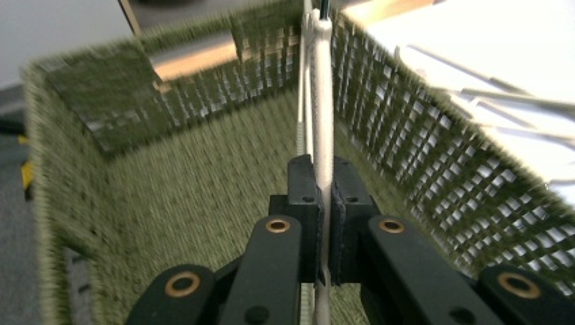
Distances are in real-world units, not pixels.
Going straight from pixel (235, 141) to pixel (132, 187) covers 11cm.
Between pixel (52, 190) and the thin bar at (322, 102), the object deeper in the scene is pixel (52, 190).
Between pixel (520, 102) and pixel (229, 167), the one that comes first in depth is pixel (229, 167).
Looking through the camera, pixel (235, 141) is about 32cm away.
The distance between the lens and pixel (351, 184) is 9cm.
